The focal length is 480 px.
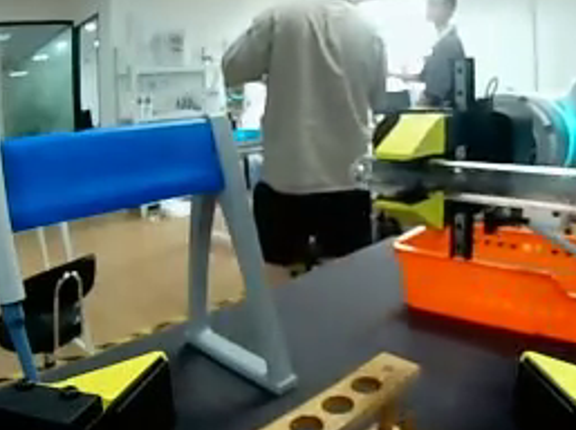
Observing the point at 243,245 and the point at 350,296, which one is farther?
the point at 350,296

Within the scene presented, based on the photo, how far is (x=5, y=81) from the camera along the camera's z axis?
4.895m

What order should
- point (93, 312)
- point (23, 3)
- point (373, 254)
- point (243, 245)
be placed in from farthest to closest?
1. point (23, 3)
2. point (93, 312)
3. point (373, 254)
4. point (243, 245)

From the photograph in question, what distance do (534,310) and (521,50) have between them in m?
5.151

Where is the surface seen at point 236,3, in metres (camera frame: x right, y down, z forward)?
(-0.666, -2.524, 5.310)

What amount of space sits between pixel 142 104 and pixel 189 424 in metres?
4.631

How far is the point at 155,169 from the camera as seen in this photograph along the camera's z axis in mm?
395

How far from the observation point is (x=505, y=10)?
4678mm

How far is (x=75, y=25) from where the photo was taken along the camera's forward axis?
5329 mm

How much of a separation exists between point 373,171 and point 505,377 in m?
0.321

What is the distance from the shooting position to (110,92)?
4667 millimetres

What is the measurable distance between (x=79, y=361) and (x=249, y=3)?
5.631 metres

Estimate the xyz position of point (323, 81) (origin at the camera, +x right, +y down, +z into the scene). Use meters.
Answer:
(0.095, -0.366, 1.273)

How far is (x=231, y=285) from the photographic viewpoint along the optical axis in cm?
276.9

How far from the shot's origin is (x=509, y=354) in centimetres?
47.6

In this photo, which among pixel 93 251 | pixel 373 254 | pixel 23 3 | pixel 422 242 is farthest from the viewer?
pixel 23 3

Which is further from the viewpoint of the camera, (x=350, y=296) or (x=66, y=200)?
(x=350, y=296)

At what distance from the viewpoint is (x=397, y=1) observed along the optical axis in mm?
5587

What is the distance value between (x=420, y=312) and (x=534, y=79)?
197.65 inches

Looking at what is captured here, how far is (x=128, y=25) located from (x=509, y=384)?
4995 mm

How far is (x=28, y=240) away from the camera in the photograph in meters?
3.928

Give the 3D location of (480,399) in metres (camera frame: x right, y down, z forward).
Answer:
(0.180, 0.181, 0.408)

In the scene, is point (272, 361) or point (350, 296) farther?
point (350, 296)
